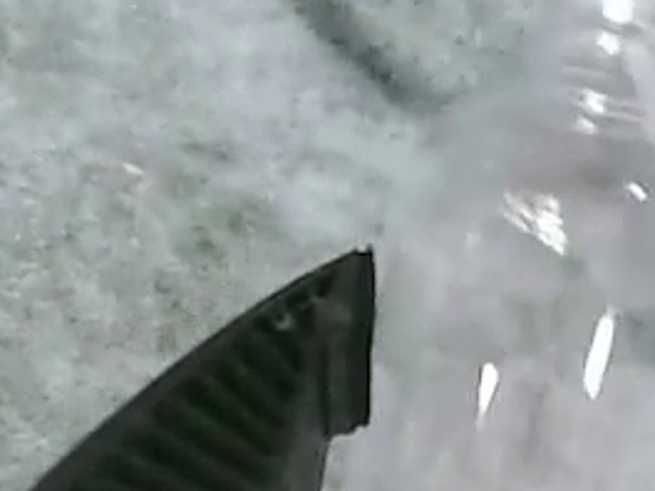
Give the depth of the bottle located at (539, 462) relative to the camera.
That's 149 mm.
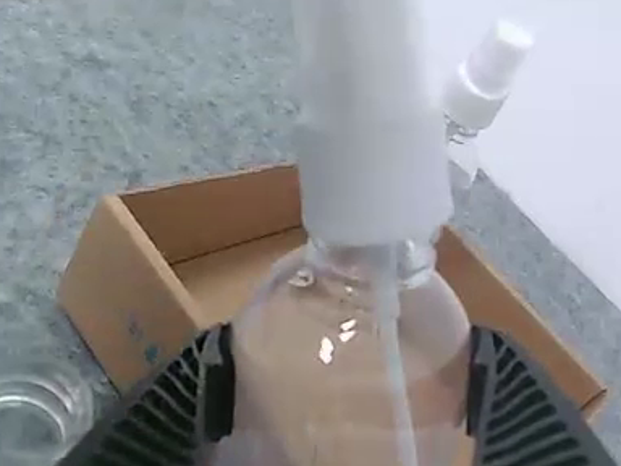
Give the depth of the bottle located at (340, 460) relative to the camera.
That's 116 mm.
